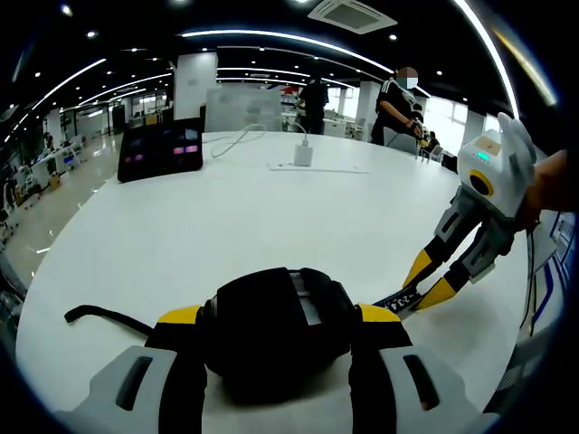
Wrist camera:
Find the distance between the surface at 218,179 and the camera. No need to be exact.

Depth: 37 cm.

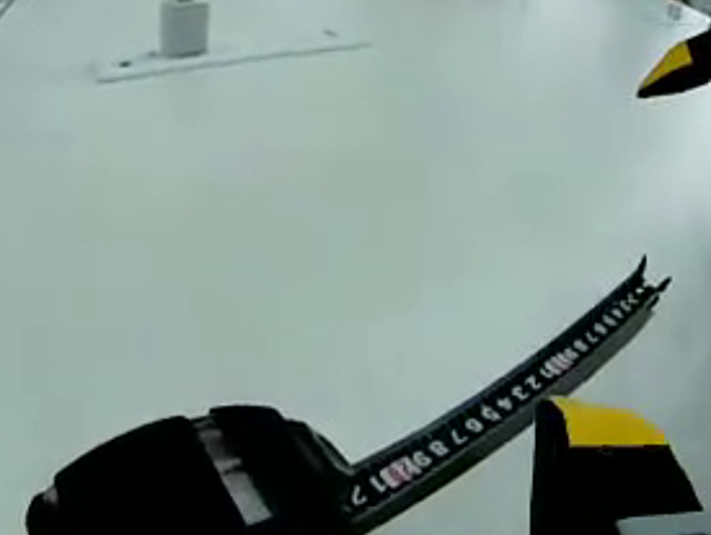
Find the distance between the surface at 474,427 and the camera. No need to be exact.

Depth: 22 cm.

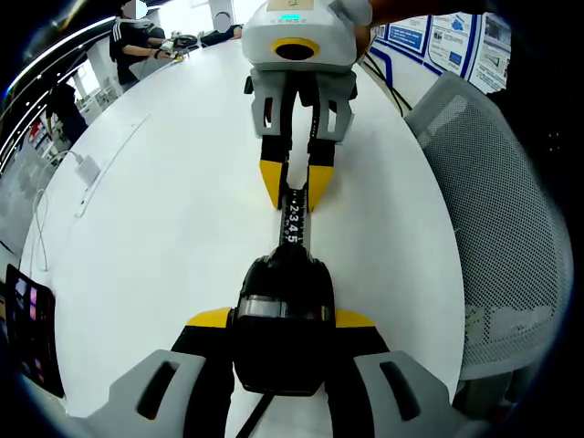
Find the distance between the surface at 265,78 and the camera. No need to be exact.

Depth: 13 cm.

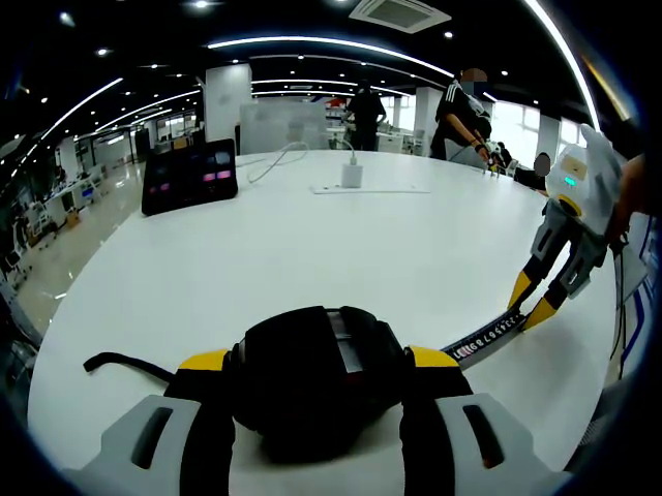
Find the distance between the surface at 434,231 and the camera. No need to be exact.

Depth: 33 cm.

